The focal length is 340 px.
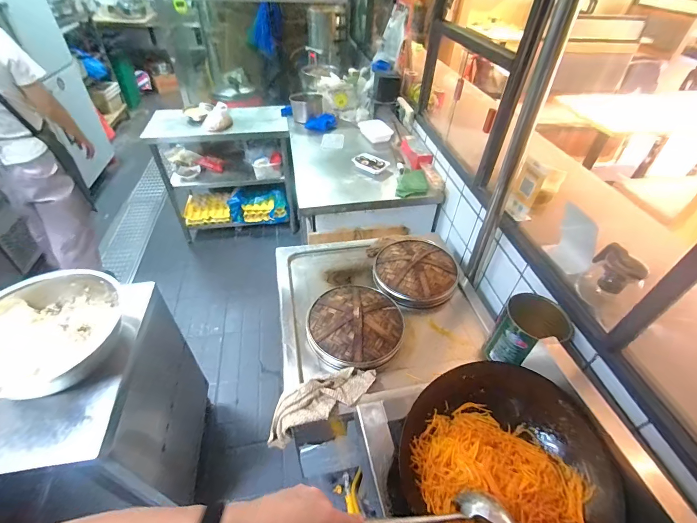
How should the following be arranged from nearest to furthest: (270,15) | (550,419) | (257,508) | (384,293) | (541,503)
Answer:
(257,508) < (541,503) < (550,419) < (384,293) < (270,15)

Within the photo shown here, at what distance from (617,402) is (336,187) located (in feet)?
3.81

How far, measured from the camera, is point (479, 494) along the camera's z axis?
55.7 cm

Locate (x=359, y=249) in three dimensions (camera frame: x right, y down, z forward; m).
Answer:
(0.039, -0.044, 1.254)

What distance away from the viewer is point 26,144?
1385 mm

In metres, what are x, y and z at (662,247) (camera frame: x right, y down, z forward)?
(1.082, -0.047, 1.157)

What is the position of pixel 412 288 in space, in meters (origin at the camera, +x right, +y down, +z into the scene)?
(0.201, 0.085, 1.062)

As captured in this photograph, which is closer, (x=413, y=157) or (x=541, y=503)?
(x=541, y=503)

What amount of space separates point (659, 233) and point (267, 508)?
4.782 ft

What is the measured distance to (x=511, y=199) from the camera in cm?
107.5

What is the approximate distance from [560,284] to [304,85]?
2.13 meters

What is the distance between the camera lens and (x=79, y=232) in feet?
5.48

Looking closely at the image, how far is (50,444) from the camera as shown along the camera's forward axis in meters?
0.70

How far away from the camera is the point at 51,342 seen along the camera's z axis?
0.76 meters

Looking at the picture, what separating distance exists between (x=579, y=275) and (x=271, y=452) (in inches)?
51.59

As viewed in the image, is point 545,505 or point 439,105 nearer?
point 545,505

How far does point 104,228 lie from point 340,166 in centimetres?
181.8

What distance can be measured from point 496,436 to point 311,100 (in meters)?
1.82

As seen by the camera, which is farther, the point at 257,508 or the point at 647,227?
the point at 647,227

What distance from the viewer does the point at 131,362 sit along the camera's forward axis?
2.841 ft

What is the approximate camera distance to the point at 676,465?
61.9 centimetres

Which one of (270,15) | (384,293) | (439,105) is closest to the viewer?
(384,293)

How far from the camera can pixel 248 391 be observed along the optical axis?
1.58 m
